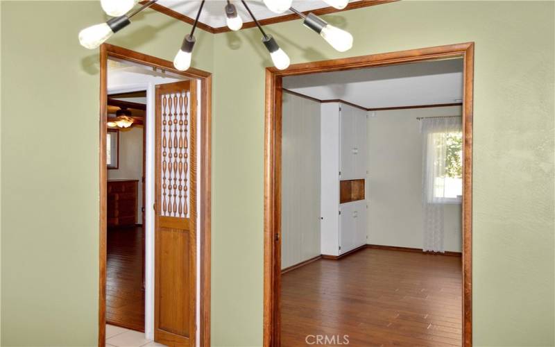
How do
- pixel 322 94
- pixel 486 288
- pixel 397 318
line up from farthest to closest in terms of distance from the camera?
pixel 322 94 > pixel 397 318 > pixel 486 288

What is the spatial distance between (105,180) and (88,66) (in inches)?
24.5

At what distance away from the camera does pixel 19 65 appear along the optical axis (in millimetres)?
2164

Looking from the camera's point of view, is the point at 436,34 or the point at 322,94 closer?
the point at 436,34

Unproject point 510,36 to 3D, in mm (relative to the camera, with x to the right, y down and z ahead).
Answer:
(1231, -725, 2443)

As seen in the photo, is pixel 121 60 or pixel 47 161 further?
pixel 121 60

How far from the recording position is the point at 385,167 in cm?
800

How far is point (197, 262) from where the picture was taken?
11.2 feet

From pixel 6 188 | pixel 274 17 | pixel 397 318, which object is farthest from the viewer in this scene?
pixel 397 318

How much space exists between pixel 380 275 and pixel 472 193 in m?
3.75

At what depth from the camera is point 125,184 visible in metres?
10.0

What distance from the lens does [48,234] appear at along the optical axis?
2309 mm

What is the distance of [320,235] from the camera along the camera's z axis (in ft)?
23.3

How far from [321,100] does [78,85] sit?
4.95 metres

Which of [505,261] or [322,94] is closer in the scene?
[505,261]

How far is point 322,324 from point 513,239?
2.20 metres

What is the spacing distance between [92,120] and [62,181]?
37 cm

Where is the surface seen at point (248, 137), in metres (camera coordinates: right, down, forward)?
(-0.21, -0.26, 3.30)

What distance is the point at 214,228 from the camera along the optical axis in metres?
3.43

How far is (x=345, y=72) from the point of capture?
4848 mm

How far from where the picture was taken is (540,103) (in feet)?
7.82

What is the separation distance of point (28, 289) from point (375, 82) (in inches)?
169

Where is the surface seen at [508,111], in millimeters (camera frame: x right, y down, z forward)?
(1229, -331, 2461)
